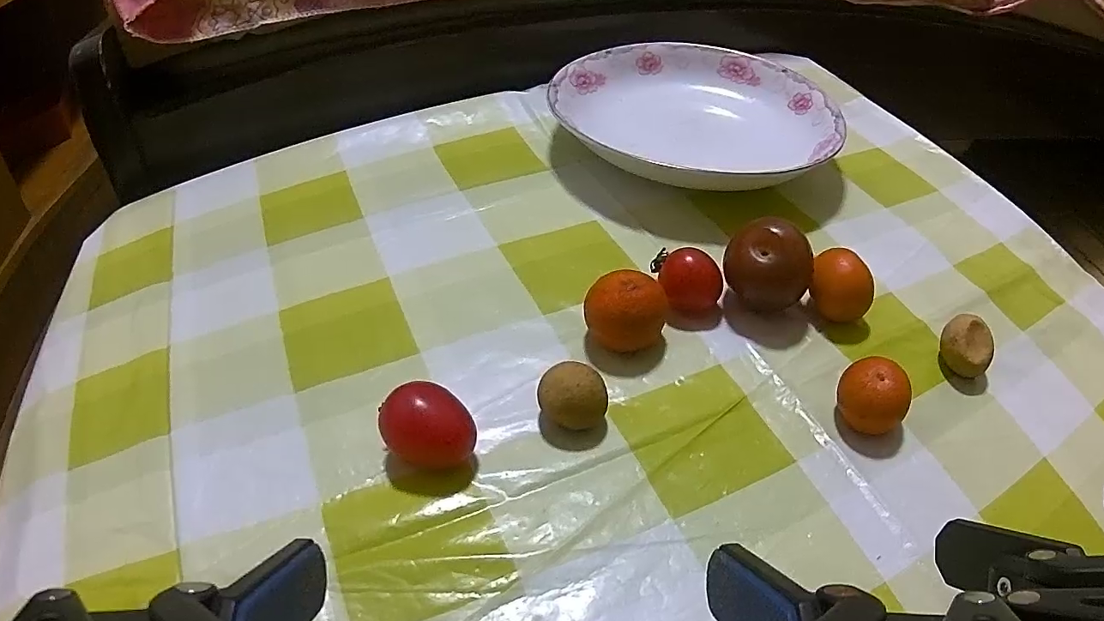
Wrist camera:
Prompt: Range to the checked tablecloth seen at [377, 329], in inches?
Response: Its depth is about 11.0 inches.

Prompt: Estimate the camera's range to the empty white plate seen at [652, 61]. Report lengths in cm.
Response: It's about 40.4 centimeters away.

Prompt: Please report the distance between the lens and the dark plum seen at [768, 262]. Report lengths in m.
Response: 0.249 meters, roughly.

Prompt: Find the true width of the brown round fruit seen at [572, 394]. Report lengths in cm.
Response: Looks like 2.5 centimeters.

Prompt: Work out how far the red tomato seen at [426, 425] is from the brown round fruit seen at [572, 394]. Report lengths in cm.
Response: 5.4 centimeters

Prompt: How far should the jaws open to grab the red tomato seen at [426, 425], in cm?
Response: The red tomato seen at [426, 425]: about 3.5 centimeters.

